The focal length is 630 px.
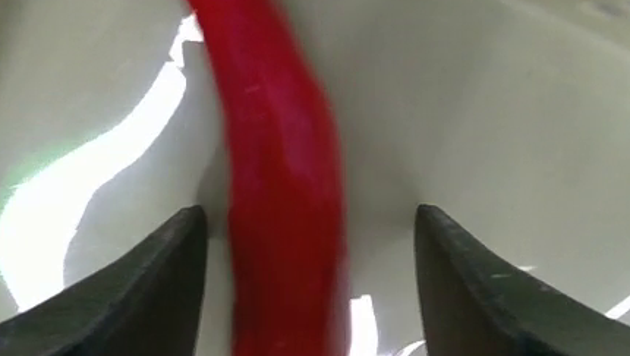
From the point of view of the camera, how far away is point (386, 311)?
162mm

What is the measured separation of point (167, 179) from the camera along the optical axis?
14.9cm

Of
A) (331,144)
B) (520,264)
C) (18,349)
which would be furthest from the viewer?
(520,264)

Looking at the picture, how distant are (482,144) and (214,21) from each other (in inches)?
2.74

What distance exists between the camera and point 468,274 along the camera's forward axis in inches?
4.03

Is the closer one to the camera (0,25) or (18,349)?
(18,349)

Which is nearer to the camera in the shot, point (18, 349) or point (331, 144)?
point (18, 349)

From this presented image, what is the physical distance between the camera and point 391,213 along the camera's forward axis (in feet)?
0.51

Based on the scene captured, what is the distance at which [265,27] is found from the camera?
12.7cm

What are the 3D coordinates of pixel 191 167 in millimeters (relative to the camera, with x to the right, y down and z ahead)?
(-29, -3, 149)

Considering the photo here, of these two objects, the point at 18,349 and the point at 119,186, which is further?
the point at 119,186

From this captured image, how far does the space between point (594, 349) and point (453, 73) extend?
0.09 meters

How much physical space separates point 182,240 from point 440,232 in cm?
5.0

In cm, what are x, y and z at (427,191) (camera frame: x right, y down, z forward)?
(2.7, 0.3, 15.4)

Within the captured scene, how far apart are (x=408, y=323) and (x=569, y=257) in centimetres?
4.4

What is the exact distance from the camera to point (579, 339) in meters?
0.08

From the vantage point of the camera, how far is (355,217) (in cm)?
15.5

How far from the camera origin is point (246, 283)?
0.452 ft

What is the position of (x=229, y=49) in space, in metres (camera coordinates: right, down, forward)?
(-0.017, -0.026, 0.127)

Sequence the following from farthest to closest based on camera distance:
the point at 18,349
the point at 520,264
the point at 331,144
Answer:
the point at 520,264 > the point at 331,144 > the point at 18,349

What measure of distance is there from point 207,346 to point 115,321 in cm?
8.0

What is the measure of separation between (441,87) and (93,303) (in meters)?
0.09

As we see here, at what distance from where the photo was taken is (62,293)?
0.314 feet
